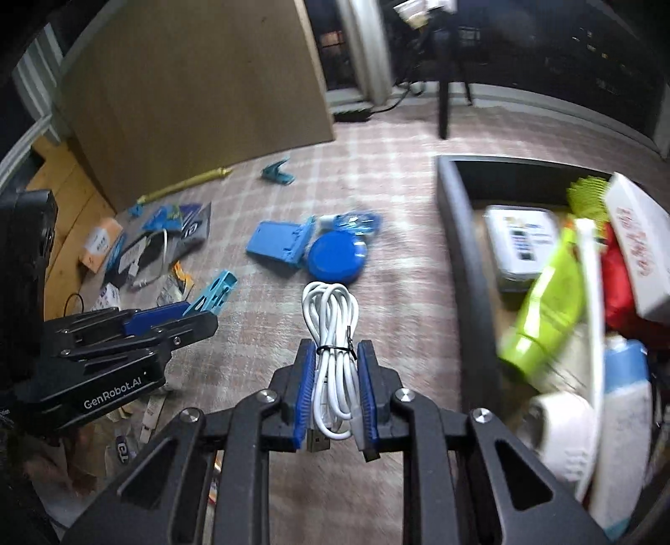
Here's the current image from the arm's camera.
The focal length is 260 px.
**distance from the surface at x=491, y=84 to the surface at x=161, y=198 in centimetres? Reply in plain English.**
Measured in 3D, the distance from the surface at x=491, y=84 to the surface at x=161, y=198 is 66.4cm.

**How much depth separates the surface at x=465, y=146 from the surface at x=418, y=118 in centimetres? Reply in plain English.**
The distance from the camera to the surface at x=418, y=118 exceeds that to the surface at x=465, y=146 by 5.0cm.

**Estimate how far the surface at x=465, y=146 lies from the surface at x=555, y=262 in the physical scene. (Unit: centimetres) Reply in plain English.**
A straight line from the surface at x=555, y=262 to the surface at x=465, y=146 would be 20.4cm long.

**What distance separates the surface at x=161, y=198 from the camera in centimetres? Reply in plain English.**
In this image, the depth of the surface at x=161, y=198 is roughly 38.8cm.

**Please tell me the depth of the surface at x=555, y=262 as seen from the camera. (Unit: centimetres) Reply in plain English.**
The picture puts the surface at x=555, y=262 at a depth of 13.8cm.

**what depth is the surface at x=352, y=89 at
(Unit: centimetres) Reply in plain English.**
The z-distance from the camera to the surface at x=352, y=89 is 37.3cm.

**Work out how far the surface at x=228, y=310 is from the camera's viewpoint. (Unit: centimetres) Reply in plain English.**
From the viewpoint of this photo, the surface at x=228, y=310 is 22.5cm away.

